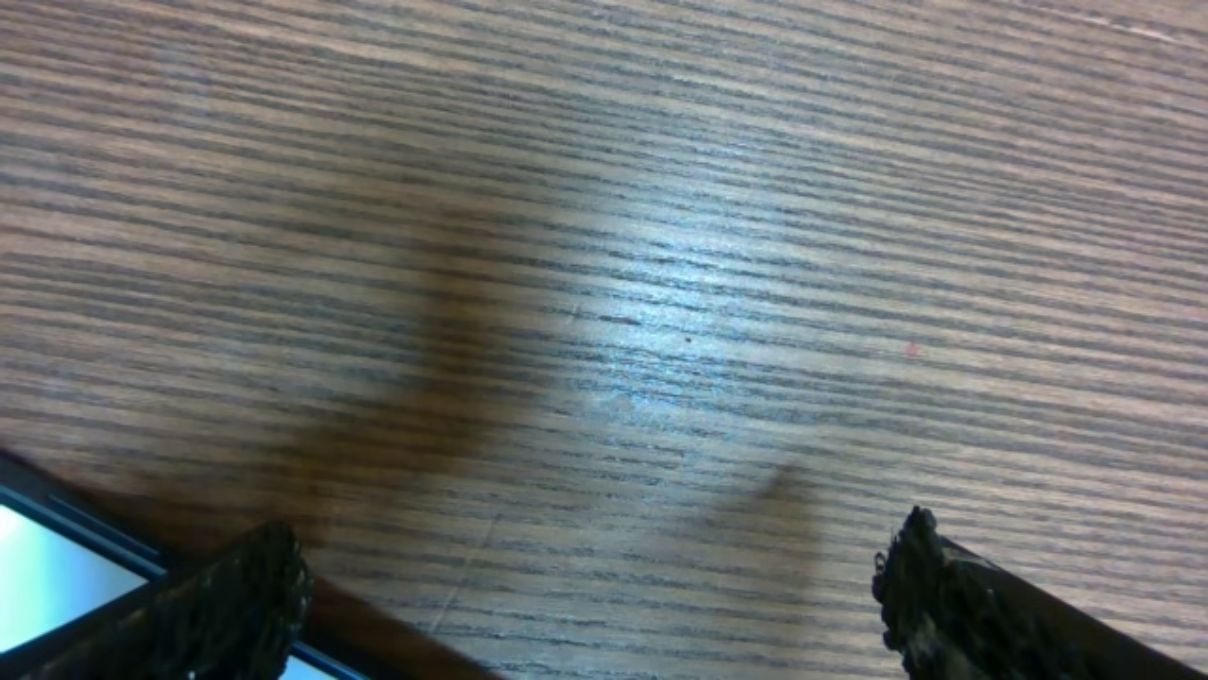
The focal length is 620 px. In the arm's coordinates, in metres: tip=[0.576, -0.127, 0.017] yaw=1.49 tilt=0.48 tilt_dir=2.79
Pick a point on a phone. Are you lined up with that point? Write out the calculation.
Phone: pixel (78, 560)
Going straight down, the gripper lands at: (585, 520)
Offset right in the image ~ -0.084 m
Offset up in the image ~ -0.003 m
Image right, in the arm's axes = (cos(yaw), sin(yaw)) = (cos(1.49), sin(1.49)) = (0.081, 0.997)
Image up, in the arm's axes = (-sin(yaw), cos(yaw)) = (-0.997, 0.081)
Move = offset right * image right + offset up * image up = -0.084 * (0.081, 0.997) + (-0.003) * (-0.997, 0.081) = (-0.004, -0.084) m
Target = tip + move = (0.576, -0.127) + (-0.004, -0.084) = (0.572, -0.211) m
Length of the move = sqrt((-0.004)**2 + (-0.084)**2) = 0.084 m
Lined up (within 0.02 m)? 0.084 >= 0.02, so no
